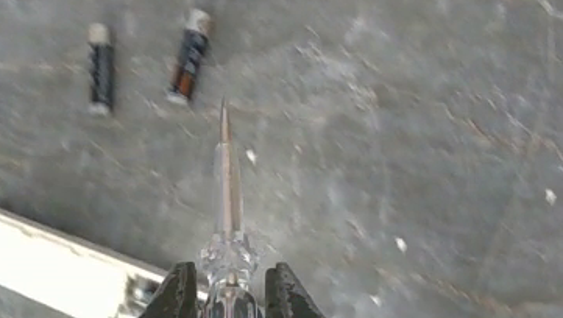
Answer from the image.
**how much farther is the spot at pixel column 36, row 19 compared to the spot at pixel column 35, row 229
Answer in cm. Answer in a sentence.**
The distance from the camera to the spot at pixel column 36, row 19 exceeds that to the spot at pixel column 35, row 229 by 4.3 cm.

**Let me know the depth of the spot at pixel column 518, row 2. Answer in cm. Answer in a sentence.**
Seen from the camera, the spot at pixel column 518, row 2 lies at a depth of 27.0 cm.

**Camera-to-spot at pixel column 311, row 164 range? Answer in cm. Answer in a sentence.**
In camera coordinates, the spot at pixel column 311, row 164 has a depth of 28.1 cm.

**depth of the spot at pixel column 130, row 133
Answer in cm. Answer in a sentence.**
The camera sees the spot at pixel column 130, row 133 at a depth of 30.5 cm.

